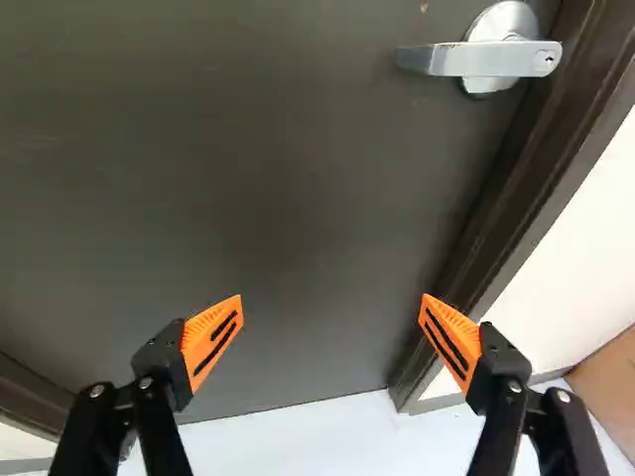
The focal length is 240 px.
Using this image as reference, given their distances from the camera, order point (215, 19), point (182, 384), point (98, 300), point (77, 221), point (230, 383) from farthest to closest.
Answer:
point (230, 383), point (98, 300), point (77, 221), point (215, 19), point (182, 384)

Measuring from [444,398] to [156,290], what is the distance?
2.856ft

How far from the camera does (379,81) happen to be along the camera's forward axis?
0.254 metres

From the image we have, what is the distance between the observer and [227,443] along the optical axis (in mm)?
730

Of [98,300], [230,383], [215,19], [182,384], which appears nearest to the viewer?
[182,384]

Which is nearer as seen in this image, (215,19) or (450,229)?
(215,19)

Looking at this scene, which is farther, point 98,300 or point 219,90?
point 98,300

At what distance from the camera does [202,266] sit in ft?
1.240

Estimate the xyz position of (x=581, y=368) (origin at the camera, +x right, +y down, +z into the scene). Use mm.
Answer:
(893, 420, 794)

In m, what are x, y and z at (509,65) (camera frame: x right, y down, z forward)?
(0.161, -0.160, 0.202)

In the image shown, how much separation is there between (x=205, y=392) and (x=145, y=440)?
730 millimetres

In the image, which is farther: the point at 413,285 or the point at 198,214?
the point at 413,285

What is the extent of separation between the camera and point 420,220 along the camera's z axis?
1.270ft

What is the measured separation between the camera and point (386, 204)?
35.8cm

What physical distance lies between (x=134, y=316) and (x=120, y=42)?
42.1 cm

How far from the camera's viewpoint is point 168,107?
23.9cm

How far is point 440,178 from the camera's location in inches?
13.53

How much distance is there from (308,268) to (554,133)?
37.3 cm

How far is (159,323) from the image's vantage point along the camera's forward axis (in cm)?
45.2

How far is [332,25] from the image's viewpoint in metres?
0.219

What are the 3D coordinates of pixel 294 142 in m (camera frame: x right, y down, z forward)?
(-0.038, -0.125, 0.281)

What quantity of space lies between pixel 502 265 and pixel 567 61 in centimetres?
25.6

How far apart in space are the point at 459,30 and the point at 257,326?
0.553 meters
